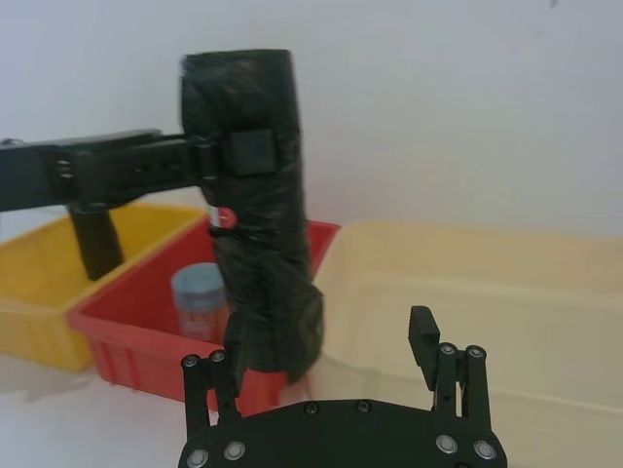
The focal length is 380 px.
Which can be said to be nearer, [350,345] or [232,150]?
[232,150]

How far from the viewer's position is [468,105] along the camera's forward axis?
0.43 m

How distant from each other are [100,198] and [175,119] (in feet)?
1.35

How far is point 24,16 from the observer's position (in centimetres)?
49.9

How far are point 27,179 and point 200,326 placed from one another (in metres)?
0.20

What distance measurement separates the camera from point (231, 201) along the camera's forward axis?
7.12 inches

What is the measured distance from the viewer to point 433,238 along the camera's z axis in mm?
429

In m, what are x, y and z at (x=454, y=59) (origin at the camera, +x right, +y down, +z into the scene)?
(0.154, -0.191, 0.417)

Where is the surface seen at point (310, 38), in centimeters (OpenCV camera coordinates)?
(-0.4, -22.6, 44.0)

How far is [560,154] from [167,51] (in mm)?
487

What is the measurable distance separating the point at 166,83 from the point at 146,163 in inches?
15.90

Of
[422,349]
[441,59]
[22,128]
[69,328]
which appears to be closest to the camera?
[422,349]

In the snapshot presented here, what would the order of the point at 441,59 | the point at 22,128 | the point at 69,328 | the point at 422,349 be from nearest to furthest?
the point at 422,349 → the point at 69,328 → the point at 441,59 → the point at 22,128

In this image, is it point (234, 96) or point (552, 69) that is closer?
point (234, 96)

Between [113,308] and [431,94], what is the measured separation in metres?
0.40

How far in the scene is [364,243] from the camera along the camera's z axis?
1.459 feet

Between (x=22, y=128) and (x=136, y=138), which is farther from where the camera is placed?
(x=22, y=128)

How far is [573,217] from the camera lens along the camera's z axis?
1.442 ft

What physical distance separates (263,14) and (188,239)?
0.27 metres

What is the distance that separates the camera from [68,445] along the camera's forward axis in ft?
0.90

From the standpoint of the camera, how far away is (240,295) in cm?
20.3

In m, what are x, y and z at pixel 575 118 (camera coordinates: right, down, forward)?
(0.282, -0.124, 0.407)

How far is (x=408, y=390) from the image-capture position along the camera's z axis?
0.22m
